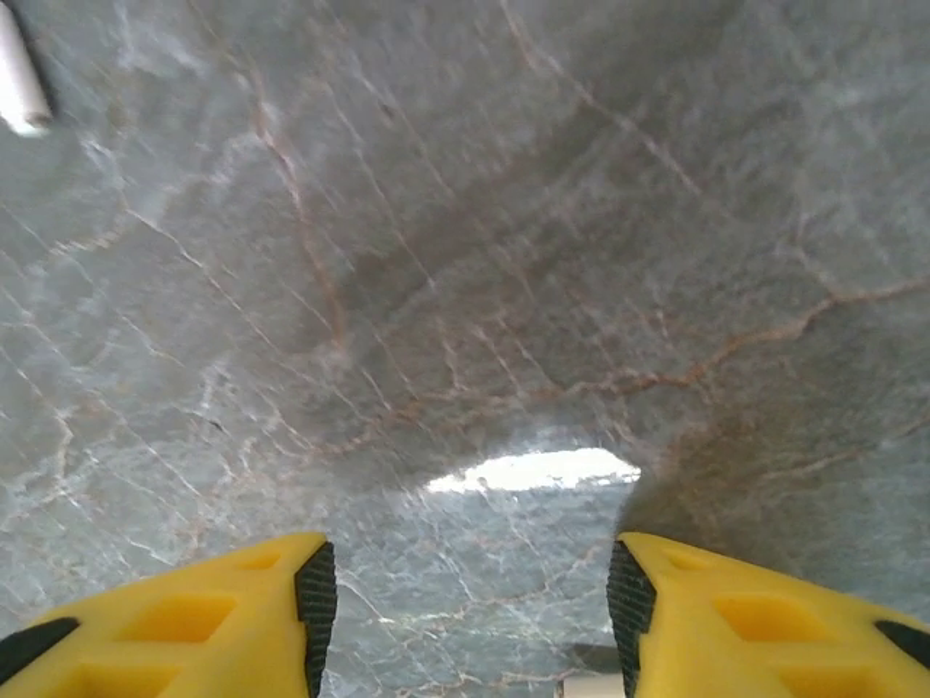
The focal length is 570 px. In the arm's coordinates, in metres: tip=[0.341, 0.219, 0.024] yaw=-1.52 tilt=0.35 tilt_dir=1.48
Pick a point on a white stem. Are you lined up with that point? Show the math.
White stem: at (23, 108)
Going straight down, the gripper lands at: (486, 531)
Error right in the image ≈ -0.075 m
Error up in the image ≈ 0.068 m
Image right, in the arm's axes = (cos(yaw), sin(yaw)) = (cos(-1.52), sin(-1.52)) = (0.051, -0.999)
Image up, in the arm's axes = (-sin(yaw), cos(yaw)) = (0.999, 0.051)
Move = error right × image right + error up × image up = -0.075 × (0.051, -0.999) + 0.068 × (0.999, 0.051) = (0.064, 0.078) m
New position = tip + move = (0.341, 0.219) + (0.064, 0.078) = (0.405, 0.297) m
Distance to move = √(0.064² + 0.078²) = 0.101 m
Lined up (within 0.02 m)? 0.101 ≥ 0.02, so no
